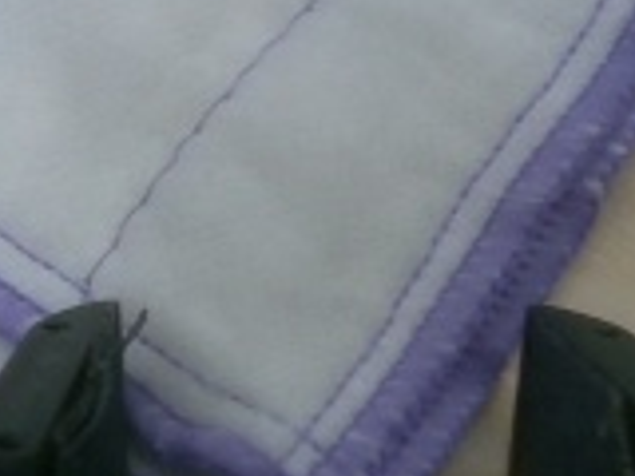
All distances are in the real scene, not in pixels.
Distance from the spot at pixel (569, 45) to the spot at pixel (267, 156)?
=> 1.8 inches
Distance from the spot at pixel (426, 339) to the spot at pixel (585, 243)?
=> 1.1 inches
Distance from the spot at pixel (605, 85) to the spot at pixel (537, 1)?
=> 0.6 inches
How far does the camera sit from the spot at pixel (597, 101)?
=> 5.0 inches
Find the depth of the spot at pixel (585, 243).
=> 4.9 inches
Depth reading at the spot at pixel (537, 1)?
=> 5.2 inches
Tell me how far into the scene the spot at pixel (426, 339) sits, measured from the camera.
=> 4.4 inches
